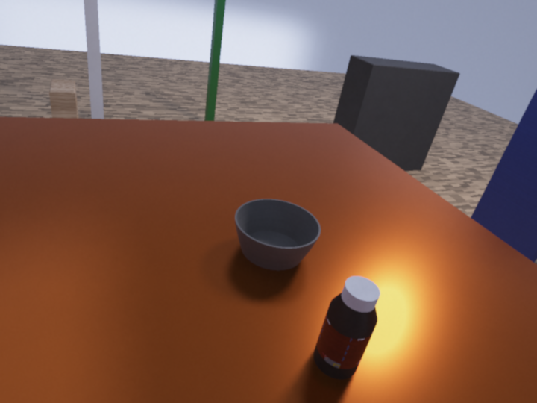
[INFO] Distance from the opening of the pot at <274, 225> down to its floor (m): 0.043
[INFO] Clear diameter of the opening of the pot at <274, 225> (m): 0.104
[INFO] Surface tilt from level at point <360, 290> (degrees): 0
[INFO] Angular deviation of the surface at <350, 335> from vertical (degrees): 0
